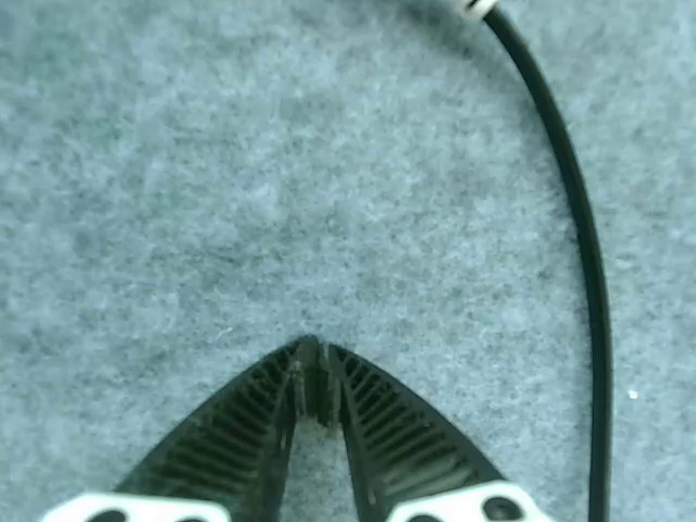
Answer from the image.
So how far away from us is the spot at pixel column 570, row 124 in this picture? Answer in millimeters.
It's about 111 mm away.

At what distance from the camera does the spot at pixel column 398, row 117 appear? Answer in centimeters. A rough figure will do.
It's roughly 11 cm from the lens.

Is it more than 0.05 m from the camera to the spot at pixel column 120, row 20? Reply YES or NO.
YES

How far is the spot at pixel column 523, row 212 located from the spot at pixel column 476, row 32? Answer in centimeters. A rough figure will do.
Straight line: 4 cm.

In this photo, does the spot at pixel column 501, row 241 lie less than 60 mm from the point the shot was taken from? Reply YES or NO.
NO

